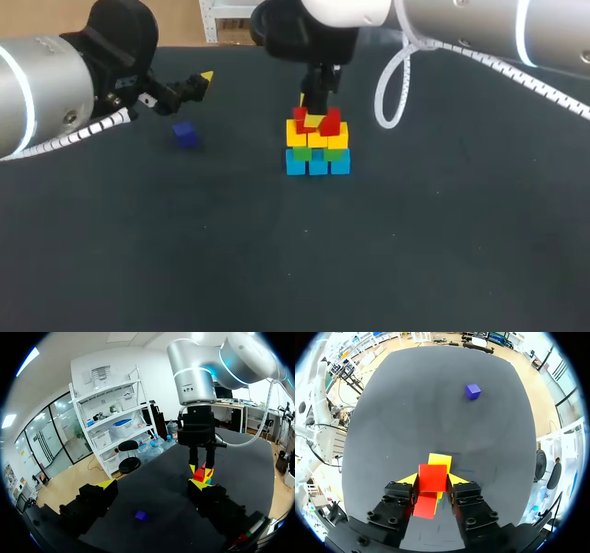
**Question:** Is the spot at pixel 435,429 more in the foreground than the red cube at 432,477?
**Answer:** No.

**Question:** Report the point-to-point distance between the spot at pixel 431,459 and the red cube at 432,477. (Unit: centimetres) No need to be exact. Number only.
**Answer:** 3

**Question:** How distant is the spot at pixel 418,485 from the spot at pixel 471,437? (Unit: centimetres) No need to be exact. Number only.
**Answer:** 17

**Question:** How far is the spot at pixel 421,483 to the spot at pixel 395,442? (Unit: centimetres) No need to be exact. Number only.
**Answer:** 17

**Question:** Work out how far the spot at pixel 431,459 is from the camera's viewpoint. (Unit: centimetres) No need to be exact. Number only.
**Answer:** 13

